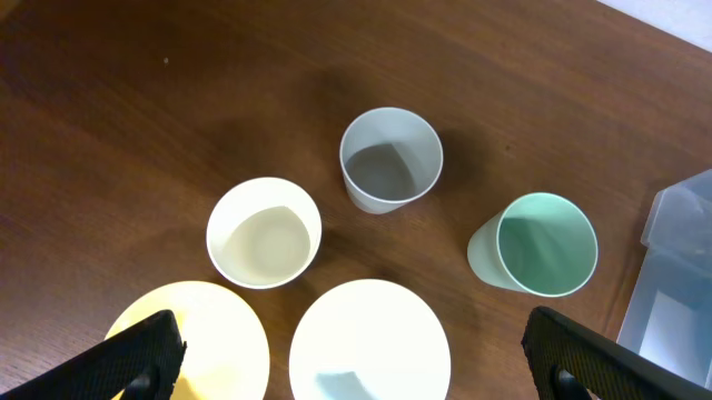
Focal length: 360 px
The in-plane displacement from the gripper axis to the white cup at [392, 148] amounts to 3.2 cm right and 3.0 cm down.
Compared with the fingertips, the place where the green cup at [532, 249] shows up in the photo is higher.
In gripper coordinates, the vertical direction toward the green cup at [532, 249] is down.
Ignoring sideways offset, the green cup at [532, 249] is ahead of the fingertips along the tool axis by 20.7 cm.
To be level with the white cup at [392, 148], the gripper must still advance 24.8 cm.
